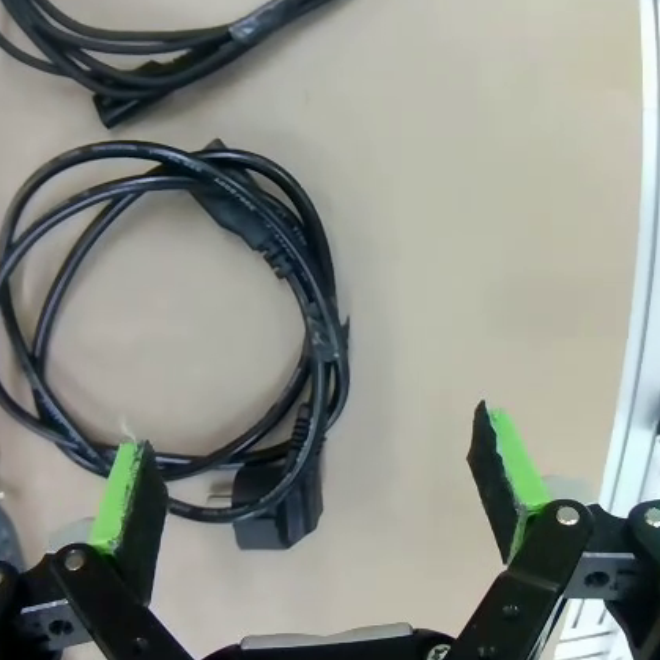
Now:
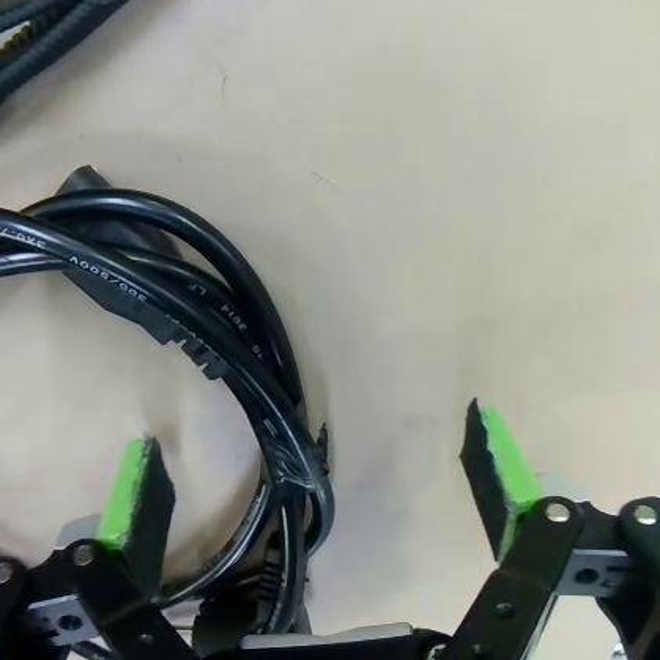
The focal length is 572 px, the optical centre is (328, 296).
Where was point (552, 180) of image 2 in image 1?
[504, 176]
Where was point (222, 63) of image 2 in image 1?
[305, 90]
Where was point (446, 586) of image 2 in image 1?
[430, 483]
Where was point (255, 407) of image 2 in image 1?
[306, 295]
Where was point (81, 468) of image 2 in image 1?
[173, 350]
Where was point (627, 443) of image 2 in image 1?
[568, 376]
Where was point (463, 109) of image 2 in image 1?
[448, 128]
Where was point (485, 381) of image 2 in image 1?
[459, 309]
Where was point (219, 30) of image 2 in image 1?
[305, 70]
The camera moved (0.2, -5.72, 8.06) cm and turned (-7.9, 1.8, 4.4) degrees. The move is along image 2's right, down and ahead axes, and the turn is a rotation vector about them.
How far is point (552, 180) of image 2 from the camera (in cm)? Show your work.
In image 1: (504, 176)
Lens distortion: too large to triangulate
Estimated depth ≈ 14.6 cm
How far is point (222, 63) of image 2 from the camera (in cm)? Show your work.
In image 1: (305, 90)
Lens distortion: too large to triangulate
Estimated depth ≈ 12.9 cm
